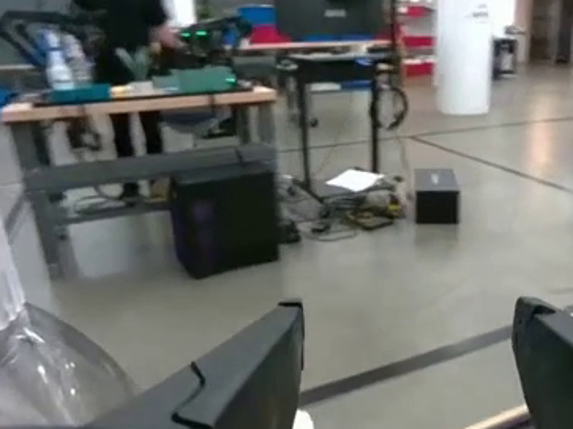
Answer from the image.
1. From this vantage point, how far off is the spot at pixel (x=93, y=48)? Reply in plain English.
The scene depth at the spot at pixel (x=93, y=48) is 281 centimeters.
2. How long would a straight line from the spot at pixel (x=562, y=248) to the spot at pixel (x=191, y=103) be? Reply in plain English.
Between the spot at pixel (x=562, y=248) and the spot at pixel (x=191, y=103), the distance is 202 centimeters.
3. Distance of the spot at pixel (x=417, y=254) from the lens? Reply in plain English.
The camera sees the spot at pixel (x=417, y=254) at a depth of 261 centimeters.
4. How far from the camera would you say the spot at pixel (x=436, y=122) is? Reply in plain English.
The spot at pixel (x=436, y=122) sits 534 centimeters from the camera.
